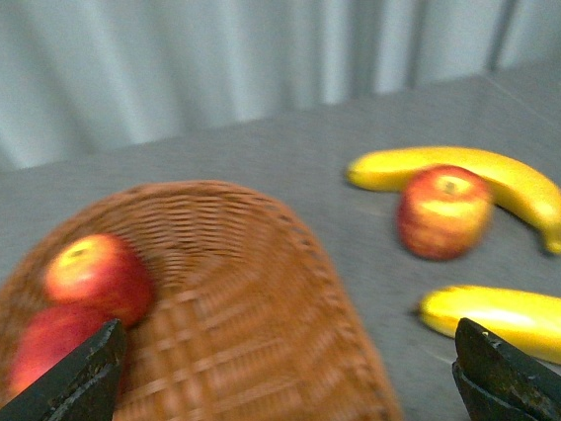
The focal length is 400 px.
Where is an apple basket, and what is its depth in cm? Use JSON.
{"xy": [256, 375], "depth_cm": 27.4}
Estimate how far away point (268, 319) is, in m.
0.294
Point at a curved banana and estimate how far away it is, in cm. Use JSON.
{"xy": [523, 192], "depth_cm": 33.4}
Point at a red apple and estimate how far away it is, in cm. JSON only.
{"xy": [98, 272], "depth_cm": 27.3}
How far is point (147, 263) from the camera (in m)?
0.349
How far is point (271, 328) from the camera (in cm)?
29.0
